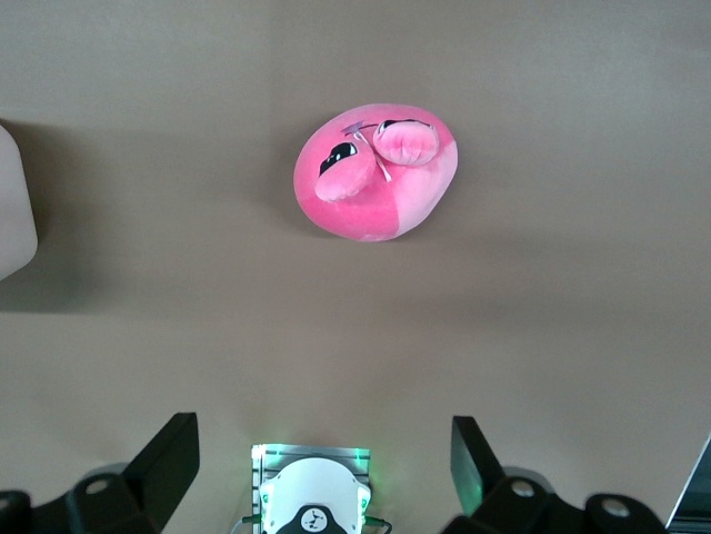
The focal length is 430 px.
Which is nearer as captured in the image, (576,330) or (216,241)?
(216,241)

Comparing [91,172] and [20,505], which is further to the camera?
[91,172]

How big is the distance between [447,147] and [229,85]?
27.4cm

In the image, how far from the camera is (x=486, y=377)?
0.673 m

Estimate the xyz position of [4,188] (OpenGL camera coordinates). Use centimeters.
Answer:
(-40.7, 9.2, -49.1)

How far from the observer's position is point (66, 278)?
0.595 meters

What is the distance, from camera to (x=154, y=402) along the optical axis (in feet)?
2.197

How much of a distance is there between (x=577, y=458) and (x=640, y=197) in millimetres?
453

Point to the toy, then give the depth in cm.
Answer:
[372,171], 36.6 cm

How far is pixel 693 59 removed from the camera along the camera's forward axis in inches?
20.64

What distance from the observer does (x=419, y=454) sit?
722 millimetres

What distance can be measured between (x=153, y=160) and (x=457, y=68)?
395mm

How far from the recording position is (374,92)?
0.525 metres

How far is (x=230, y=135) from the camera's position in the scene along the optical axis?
0.537m

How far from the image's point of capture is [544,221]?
23.19 inches

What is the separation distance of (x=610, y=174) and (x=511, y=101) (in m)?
0.171

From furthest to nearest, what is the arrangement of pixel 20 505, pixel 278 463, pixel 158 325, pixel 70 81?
1. pixel 278 463
2. pixel 158 325
3. pixel 70 81
4. pixel 20 505

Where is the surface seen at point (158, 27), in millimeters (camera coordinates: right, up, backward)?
(-232, 279, -493)
